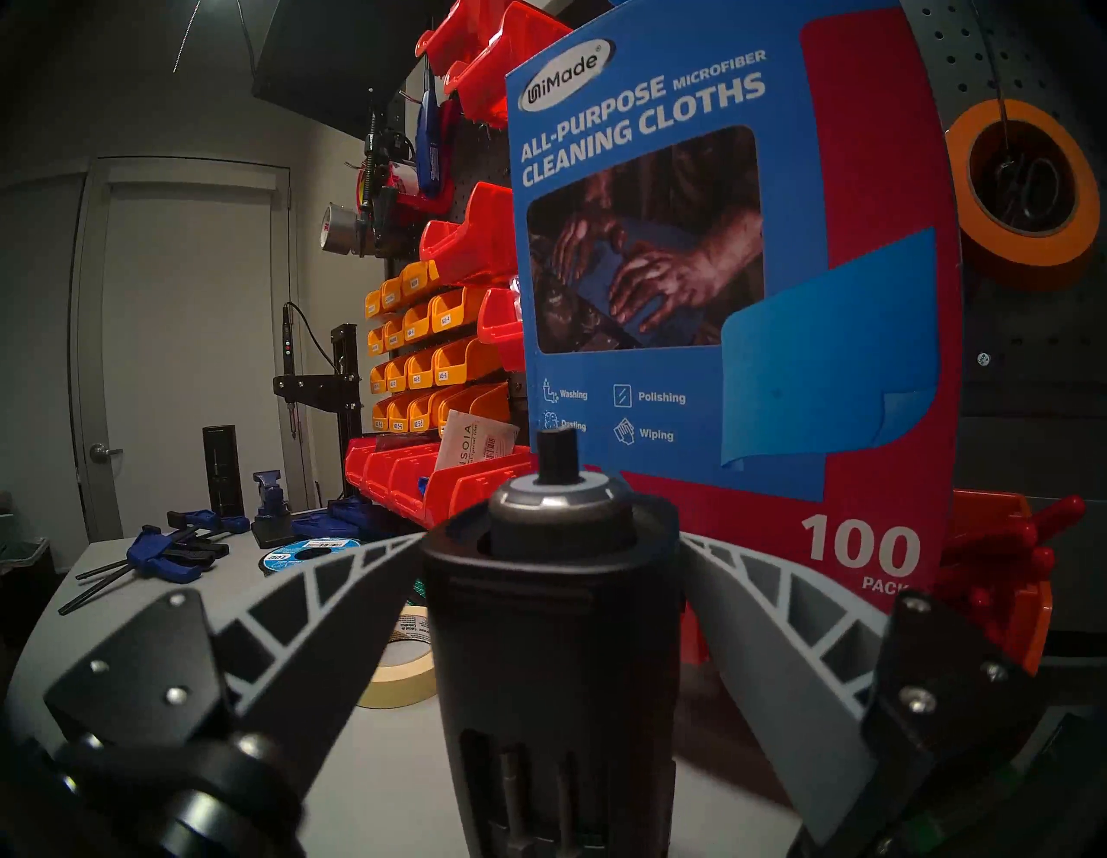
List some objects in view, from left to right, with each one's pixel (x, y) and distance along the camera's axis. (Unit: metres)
- yellow plastic bin: [375, 337], 0.828 m
- yellow plastic bin: [391, 293], 0.722 m
- yellow plastic bin: [393, 336], 0.720 m
- yellow plastic bin: [395, 376], 0.759 m
- yellow plastic bin: [397, 409], 0.764 m
- beige masking tape roll: [408, 683], 0.293 m
- yellow plastic bin: [416, 321], 0.641 m
- yellow plastic bin: [418, 278], 0.628 m
- yellow plastic bin: [418, 411], 0.693 m
- yellow plastic bin: [419, 369], 0.684 m
- yellow plastic bin: [452, 308], 0.615 m
- yellow plastic bin: [465, 360], 0.538 m
- red plastic bin: [478, 42], 0.380 m
- red plastic bin: [480, 251], 0.374 m
- yellow plastic bin: [493, 404], 0.569 m
- red plastic bin: [498, 325], 0.354 m
- black cylindrical speaker: [555, 601], 0.076 m

